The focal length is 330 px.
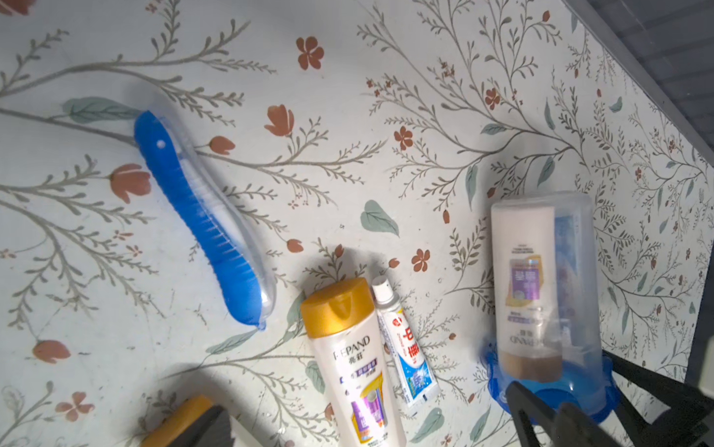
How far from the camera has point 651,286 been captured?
410 millimetres

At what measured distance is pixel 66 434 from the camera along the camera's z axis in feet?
0.515

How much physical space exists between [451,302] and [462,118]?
5.18 inches

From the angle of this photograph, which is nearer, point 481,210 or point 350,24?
point 350,24

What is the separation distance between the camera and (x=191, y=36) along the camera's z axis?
16.6cm

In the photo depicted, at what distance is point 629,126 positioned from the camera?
0.348 meters

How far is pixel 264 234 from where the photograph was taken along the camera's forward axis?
7.37 inches

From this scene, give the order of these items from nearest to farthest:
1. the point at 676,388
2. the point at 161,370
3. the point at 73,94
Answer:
1. the point at 73,94
2. the point at 161,370
3. the point at 676,388

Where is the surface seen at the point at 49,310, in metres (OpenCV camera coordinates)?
(-0.129, 0.035, 0.151)

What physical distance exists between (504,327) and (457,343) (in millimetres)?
44

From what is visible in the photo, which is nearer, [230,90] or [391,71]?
[230,90]

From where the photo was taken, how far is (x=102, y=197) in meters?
0.156

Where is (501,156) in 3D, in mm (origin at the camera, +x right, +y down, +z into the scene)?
(120, -51, 263)

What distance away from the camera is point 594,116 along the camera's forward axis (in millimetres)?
317

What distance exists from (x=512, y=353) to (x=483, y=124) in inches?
6.36

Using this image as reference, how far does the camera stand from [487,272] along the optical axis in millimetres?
267

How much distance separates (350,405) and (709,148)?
709 millimetres
